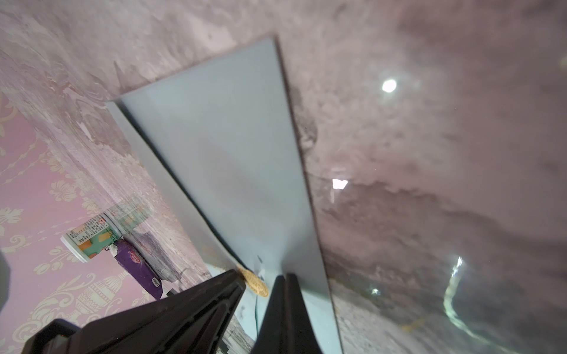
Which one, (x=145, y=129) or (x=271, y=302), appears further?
(x=145, y=129)

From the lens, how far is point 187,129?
0.08m

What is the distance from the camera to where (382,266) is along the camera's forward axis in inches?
2.40

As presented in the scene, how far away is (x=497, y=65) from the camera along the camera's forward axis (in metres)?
0.03

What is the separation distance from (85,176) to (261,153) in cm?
39.4

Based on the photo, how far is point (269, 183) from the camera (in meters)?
0.07

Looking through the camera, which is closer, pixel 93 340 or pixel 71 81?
pixel 93 340

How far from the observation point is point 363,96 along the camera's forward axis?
4.1 centimetres

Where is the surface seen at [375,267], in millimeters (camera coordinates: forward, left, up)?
(63, -29, -28)

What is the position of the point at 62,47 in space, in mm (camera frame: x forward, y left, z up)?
(113, 126, 67)

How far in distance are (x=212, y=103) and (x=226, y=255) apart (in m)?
0.10

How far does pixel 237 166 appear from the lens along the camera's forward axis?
76mm

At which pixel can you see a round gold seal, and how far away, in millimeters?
[256,284], 126 millimeters

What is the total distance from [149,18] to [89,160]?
25.4 centimetres

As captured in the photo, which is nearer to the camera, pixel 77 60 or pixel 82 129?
pixel 77 60

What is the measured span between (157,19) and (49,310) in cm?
77.0

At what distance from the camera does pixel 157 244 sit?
261mm

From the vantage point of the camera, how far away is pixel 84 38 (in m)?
0.09
